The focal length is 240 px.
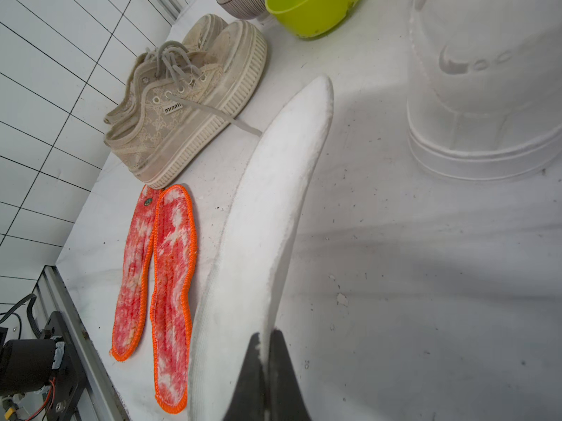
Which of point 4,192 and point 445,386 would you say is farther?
point 4,192

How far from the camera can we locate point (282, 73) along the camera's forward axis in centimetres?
29.5

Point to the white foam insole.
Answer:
[268, 204]

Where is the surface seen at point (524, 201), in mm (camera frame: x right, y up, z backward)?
(130, 4, -134)

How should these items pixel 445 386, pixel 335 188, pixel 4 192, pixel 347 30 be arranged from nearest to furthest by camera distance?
pixel 445 386, pixel 335 188, pixel 347 30, pixel 4 192

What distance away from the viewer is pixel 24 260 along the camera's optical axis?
1.711 feet

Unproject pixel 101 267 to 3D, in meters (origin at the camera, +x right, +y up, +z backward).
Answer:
(-0.315, -0.093, -0.394)

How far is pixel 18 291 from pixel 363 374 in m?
0.777

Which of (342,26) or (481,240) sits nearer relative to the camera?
(481,240)

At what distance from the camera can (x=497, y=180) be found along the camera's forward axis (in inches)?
5.64

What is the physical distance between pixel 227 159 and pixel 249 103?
0.258ft

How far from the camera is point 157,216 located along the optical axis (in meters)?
0.324

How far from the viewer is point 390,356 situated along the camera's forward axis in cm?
14.2

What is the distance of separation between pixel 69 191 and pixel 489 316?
2.561ft

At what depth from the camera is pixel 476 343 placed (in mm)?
125

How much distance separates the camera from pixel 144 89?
0.280 metres

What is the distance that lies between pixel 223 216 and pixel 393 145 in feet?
0.580

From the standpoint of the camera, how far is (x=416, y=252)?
153mm
